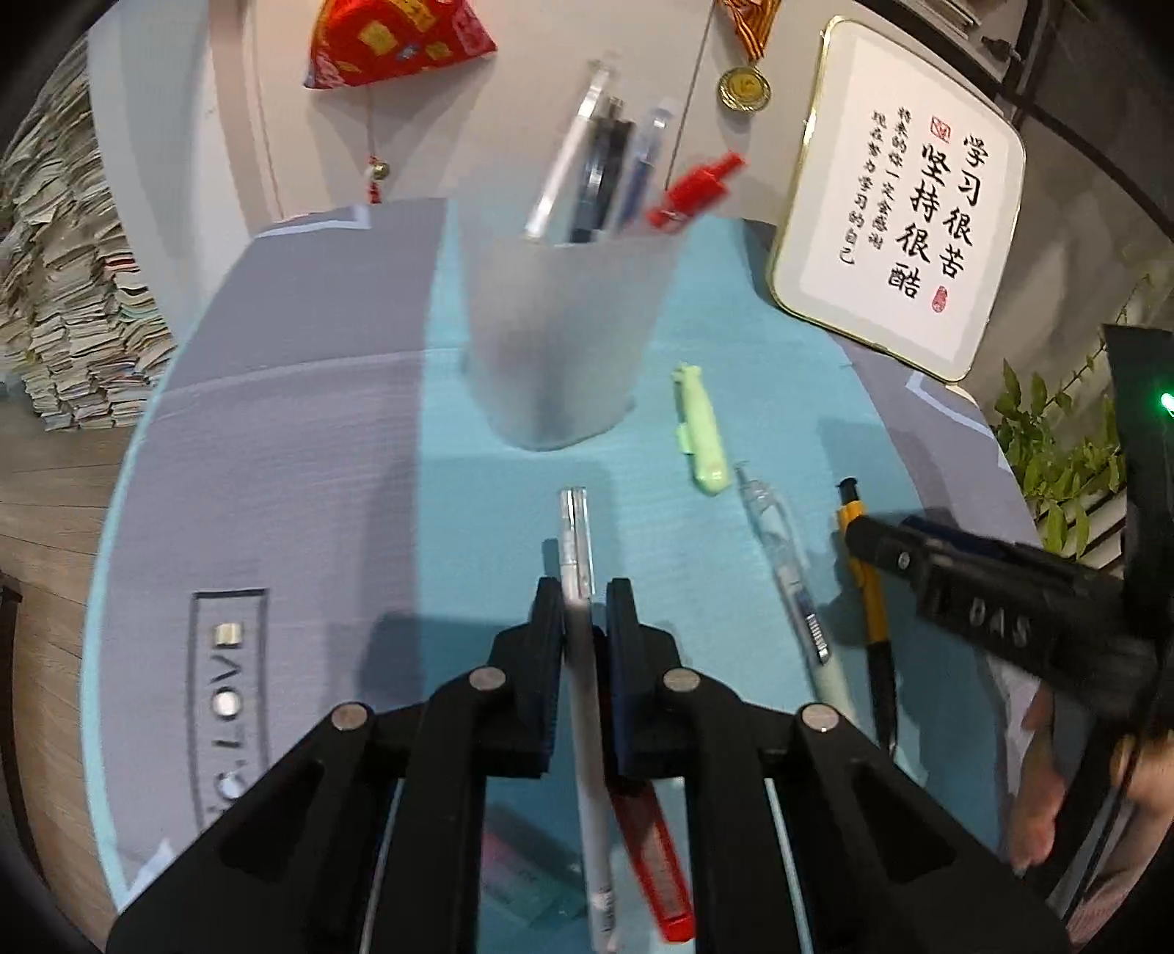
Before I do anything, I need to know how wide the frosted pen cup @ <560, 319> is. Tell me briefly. Close to 6.2 cm.
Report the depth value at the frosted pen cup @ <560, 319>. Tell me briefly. Roughly 12.7 cm.
